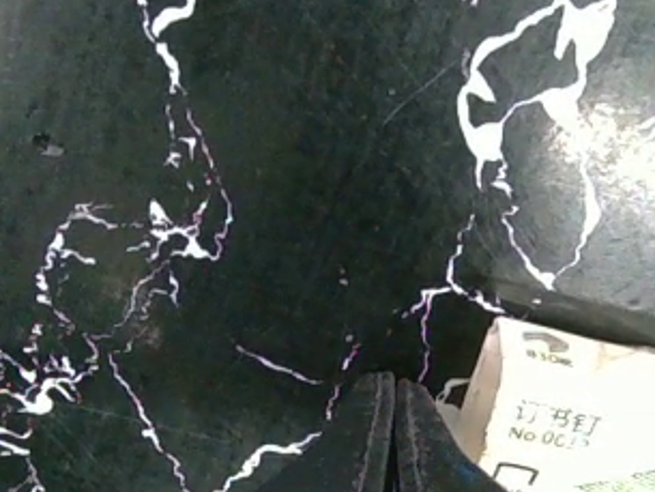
depth reading for the spot at pixel x=348, y=437 (centimeters)	11.1
Euclidean the spot at pixel x=533, y=82–the box sleeve at x=653, y=460 (centimeters)	6.2
viewer distance to the spot at pixel x=486, y=450 (centimeters)	12.8
greater camera distance (the spot at pixel x=86, y=349, the box sleeve at x=653, y=460)	spot at pixel x=86, y=349
less depth (the spot at pixel x=533, y=82 vs the spot at pixel x=121, y=258)	spot at pixel x=533, y=82
direct distance the spot at pixel x=374, y=396–the spot at pixel x=149, y=129 (centimeters)	5.3
depth reading for the spot at pixel x=149, y=129 (centimeters)	13.0
range to the spot at pixel x=374, y=396 (centimeters)	13.0
